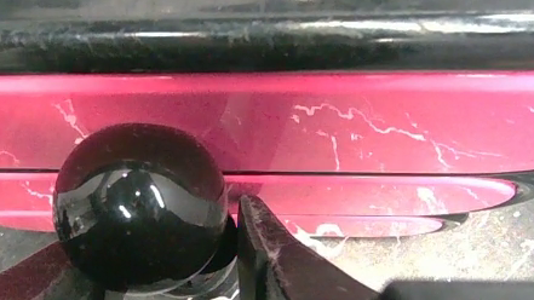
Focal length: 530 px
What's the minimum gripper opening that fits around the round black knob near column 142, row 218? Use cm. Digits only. 3.2
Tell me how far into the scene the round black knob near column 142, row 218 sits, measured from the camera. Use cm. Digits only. 9.2
